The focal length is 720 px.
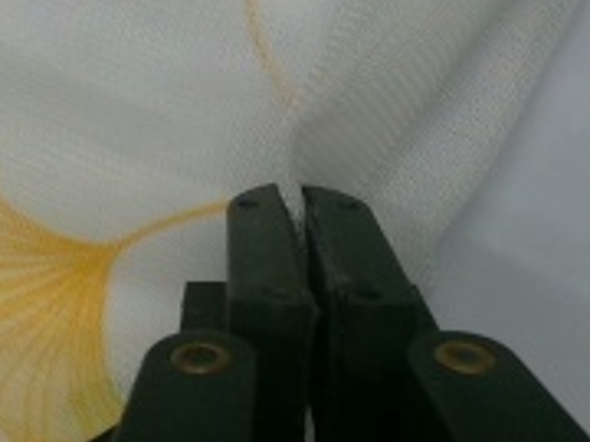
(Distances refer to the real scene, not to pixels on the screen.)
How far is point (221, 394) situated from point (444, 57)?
0.270 ft

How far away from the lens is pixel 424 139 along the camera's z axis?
127 millimetres

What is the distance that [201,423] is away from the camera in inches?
2.46

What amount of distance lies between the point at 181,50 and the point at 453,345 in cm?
9.6

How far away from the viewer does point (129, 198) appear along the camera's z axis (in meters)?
0.144

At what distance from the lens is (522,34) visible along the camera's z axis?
0.129 metres

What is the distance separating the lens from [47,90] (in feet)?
0.484

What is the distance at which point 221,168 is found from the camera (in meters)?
0.142

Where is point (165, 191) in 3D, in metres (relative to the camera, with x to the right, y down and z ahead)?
(-0.027, -0.006, 0.144)

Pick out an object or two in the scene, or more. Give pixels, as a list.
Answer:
- cloth [31,21]

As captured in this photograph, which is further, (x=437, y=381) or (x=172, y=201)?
(x=172, y=201)

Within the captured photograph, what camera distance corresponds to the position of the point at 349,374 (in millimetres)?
79

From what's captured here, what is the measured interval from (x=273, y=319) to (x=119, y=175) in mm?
78

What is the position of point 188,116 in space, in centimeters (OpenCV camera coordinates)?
(-2.2, -2.2, 14.5)

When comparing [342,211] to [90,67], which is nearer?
[342,211]

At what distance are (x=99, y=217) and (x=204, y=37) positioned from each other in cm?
4.4

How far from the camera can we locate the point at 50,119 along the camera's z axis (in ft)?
0.483

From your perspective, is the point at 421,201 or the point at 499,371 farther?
the point at 421,201
